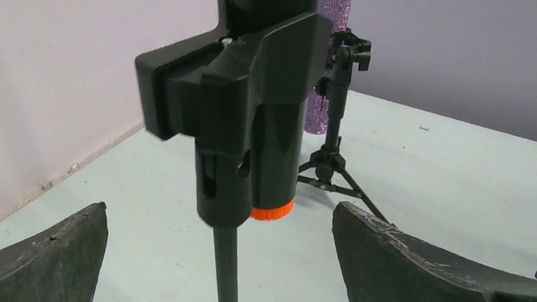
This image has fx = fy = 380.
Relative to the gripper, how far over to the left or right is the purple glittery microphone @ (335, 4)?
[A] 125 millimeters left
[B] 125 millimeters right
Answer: B
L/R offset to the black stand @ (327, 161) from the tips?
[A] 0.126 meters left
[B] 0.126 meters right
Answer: B
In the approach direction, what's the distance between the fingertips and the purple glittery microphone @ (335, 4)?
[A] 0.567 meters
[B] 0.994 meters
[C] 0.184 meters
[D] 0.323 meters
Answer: D
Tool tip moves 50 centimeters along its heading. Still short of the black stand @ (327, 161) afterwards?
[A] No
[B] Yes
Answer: A
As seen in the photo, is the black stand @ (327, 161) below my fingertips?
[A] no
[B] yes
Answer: A
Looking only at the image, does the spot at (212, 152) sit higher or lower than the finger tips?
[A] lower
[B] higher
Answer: B
